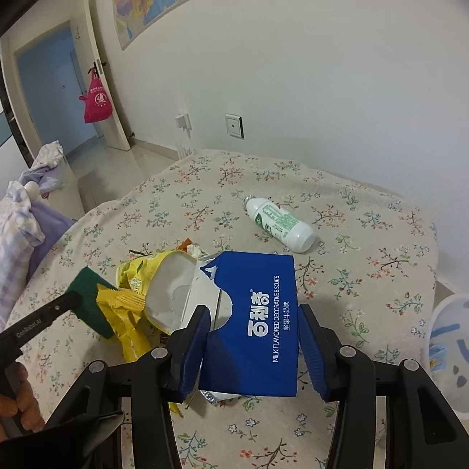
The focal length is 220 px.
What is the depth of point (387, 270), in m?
0.247
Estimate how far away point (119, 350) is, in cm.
21.7
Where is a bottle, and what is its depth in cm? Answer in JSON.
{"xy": [297, 235], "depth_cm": 27.0}
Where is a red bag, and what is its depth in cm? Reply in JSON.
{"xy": [99, 106], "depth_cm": 117.3}
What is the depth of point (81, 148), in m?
2.509
